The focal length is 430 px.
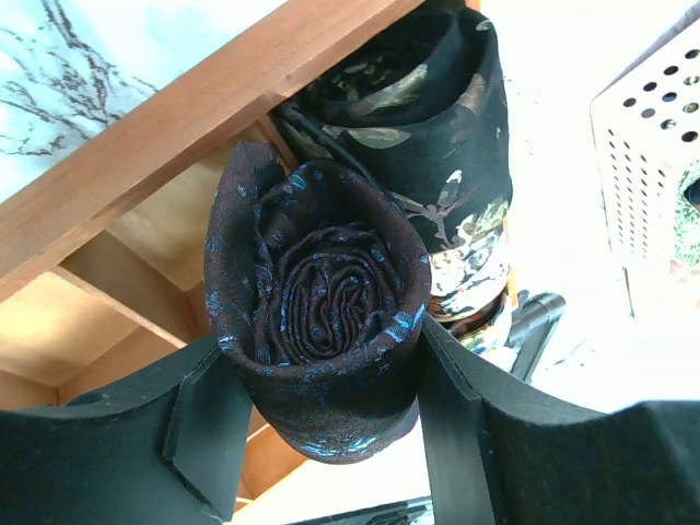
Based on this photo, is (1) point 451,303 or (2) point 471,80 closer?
(2) point 471,80

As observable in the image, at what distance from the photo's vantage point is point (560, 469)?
4.5 centimetres

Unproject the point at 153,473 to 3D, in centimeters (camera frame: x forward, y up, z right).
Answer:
(6.7, -3.2, -3.1)

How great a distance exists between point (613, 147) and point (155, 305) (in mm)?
318

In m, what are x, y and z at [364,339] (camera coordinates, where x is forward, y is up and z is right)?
(0.116, -0.019, 0.003)

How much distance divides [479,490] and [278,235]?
8.8cm

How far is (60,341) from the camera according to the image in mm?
208

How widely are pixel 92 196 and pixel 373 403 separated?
0.363ft

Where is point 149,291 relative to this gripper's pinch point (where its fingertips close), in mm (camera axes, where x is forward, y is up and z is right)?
(38, 8, -83)

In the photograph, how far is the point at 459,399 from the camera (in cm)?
7.5

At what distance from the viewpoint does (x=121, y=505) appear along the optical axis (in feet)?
0.207

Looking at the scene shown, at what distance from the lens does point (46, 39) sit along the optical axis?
13.7cm

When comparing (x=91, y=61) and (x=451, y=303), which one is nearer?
(x=91, y=61)

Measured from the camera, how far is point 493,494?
63mm

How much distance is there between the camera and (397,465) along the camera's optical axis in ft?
2.055

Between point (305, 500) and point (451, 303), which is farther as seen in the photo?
point (305, 500)

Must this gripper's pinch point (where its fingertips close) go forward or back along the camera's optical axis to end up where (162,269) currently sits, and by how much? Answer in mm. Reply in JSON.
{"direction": "forward", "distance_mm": 61}

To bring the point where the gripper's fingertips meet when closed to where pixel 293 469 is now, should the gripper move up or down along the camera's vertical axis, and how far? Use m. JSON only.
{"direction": "down", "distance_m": 0.137}

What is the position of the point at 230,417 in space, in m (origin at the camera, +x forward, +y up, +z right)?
(0.106, -0.037, -0.030)

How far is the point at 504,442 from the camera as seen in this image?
0.054 meters

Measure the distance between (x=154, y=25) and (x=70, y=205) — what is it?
2.71 inches

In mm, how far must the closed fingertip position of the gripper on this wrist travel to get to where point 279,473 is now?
235

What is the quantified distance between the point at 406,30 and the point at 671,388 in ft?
3.284

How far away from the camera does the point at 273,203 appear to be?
0.426ft

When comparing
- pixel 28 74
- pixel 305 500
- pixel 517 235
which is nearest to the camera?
pixel 28 74

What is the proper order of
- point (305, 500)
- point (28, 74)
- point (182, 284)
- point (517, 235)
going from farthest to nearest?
point (305, 500), point (517, 235), point (182, 284), point (28, 74)

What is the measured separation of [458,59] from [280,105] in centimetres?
6.1
